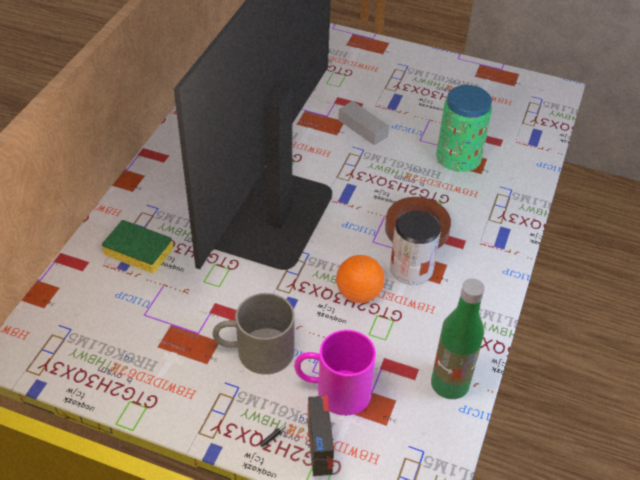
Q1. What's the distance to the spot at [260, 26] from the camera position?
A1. 1.25 meters

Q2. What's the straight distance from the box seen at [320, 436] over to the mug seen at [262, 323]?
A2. 0.25 meters

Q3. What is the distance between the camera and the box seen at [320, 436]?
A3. 1.20 meters

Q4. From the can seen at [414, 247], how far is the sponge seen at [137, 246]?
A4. 0.47 meters

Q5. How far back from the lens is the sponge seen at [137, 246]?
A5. 1.48 meters

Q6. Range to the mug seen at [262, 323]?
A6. 1.39 meters

